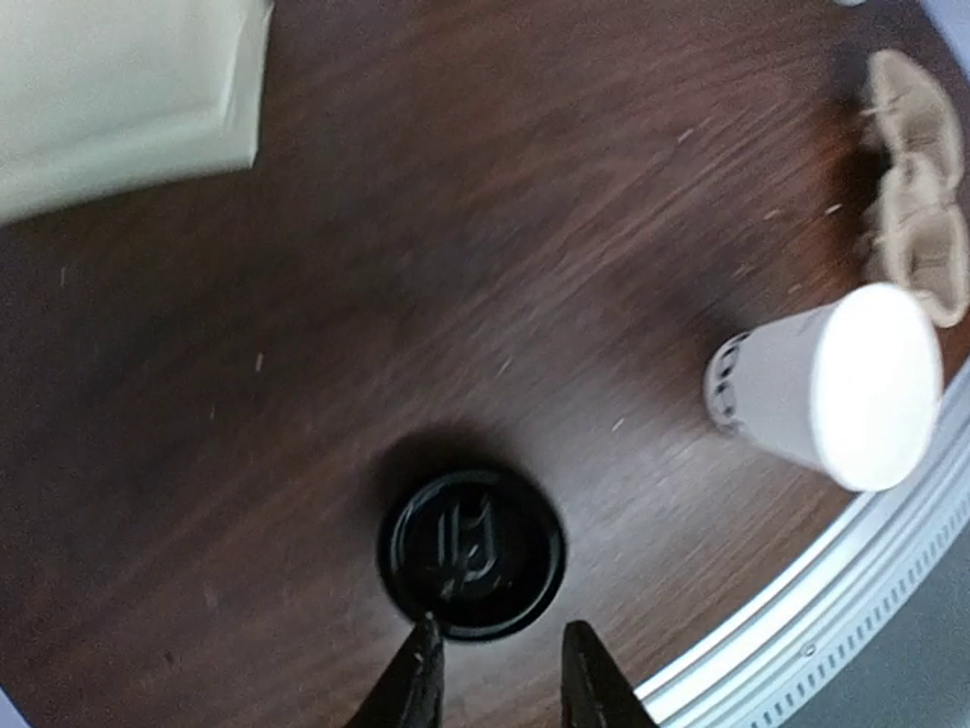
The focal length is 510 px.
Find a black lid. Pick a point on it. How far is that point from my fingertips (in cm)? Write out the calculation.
Where the fingertips would meet: pixel (503, 643), depth: about 9.3 cm
Black lid: pixel (473, 545), depth: about 24.5 cm
Forward = object depth - fingertip depth = 24.5 - 9.3 = 15.2 cm
Right of the fingertips: about -1.3 cm
Down from the fingertips: about 2.9 cm
Total distance = sqrt(forward^2 + right^2 + down^2) = sqrt(15.2^2 + (-1.3)^2 + 2.9^2) = 15.5 cm
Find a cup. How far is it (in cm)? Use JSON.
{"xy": [834, 387], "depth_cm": 17.1}
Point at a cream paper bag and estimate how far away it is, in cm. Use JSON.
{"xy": [126, 94], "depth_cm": 15.3}
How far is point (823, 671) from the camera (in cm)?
29.3
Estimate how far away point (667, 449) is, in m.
0.277
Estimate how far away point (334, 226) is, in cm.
25.6
